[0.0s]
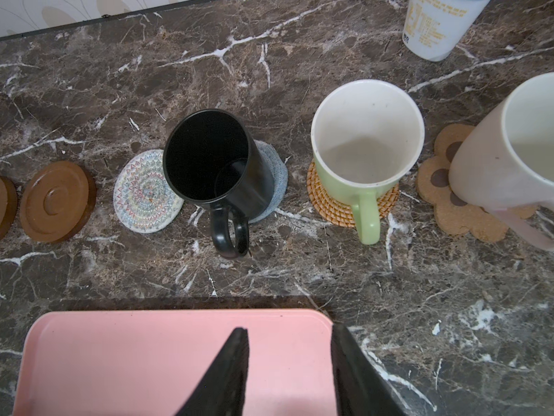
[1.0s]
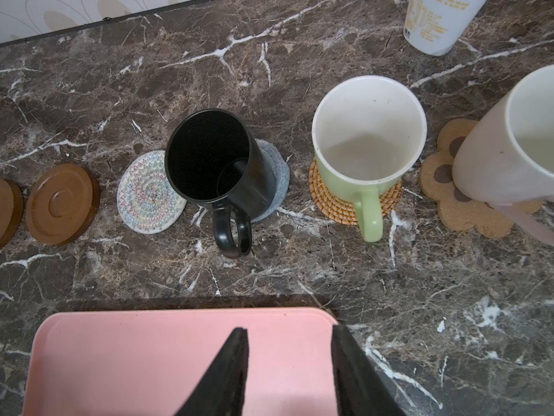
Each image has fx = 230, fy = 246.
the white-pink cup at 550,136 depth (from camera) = 18.4 cm
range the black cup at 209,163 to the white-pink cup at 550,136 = 31.9 cm
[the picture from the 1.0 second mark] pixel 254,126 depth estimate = 31.7 cm
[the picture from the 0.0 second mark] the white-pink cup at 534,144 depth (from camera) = 19.5 cm
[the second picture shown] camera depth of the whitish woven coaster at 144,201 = 32.2 cm
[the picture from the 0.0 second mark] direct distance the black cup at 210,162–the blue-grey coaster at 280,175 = 8.4 cm
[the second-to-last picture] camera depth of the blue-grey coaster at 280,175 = 28.9 cm
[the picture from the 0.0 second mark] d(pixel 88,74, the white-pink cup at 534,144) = 59.0 cm
